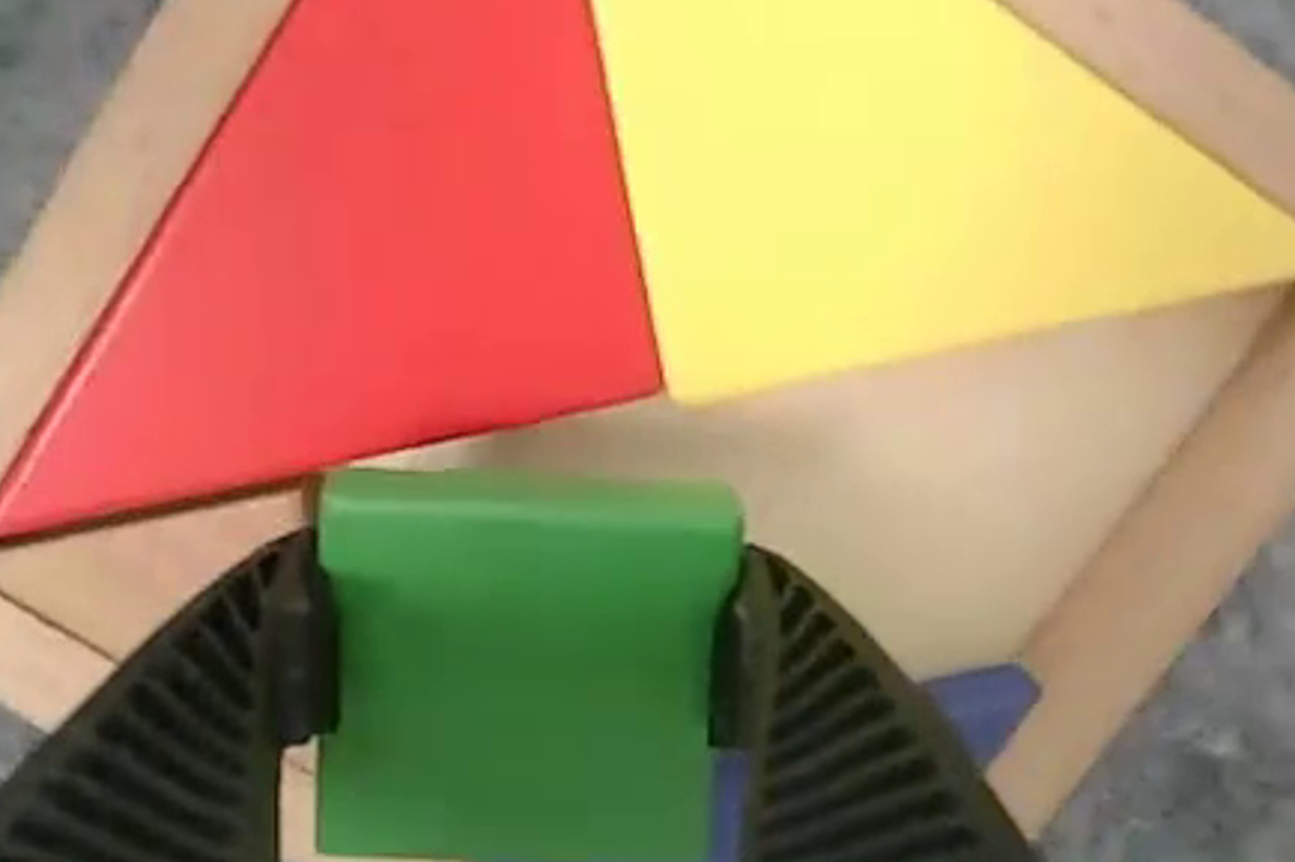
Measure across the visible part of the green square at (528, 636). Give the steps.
Actual span ≈ 3.6 cm
Edges: (523, 861), (532, 476)
Span in the image = √((532 - 523)² + (861 - 476)²) = 385 px
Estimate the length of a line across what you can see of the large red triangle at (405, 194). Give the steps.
Actual span ≈ 4.5 cm
Edges: (240, 94), (651, 343)
Span in the image = √((651 - 240)² + (343 - 94)²) = 481 px
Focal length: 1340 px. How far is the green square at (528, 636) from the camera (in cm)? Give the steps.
Distance from the camera = focal length × actual span / span in the image = 1340 × 3.6 / 385 = 12.5 cm
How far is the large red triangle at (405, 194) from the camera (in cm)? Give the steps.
Distance from the camera = focal length × actual span / span in the image = 1340 × 4.5 / 481 = 12.5 cm
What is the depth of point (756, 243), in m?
0.13
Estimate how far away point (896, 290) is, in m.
0.13
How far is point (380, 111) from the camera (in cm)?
12.6
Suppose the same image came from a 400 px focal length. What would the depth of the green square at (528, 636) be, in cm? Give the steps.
Distance from the camera = focal length × actual span / span in the image = 400 × 3.6 / 385 = 3.7 cm
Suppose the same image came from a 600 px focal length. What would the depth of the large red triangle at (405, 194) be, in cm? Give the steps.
Distance from the camera = focal length × actual span / span in the image = 600 × 4.5 / 481 = 5.6 cm
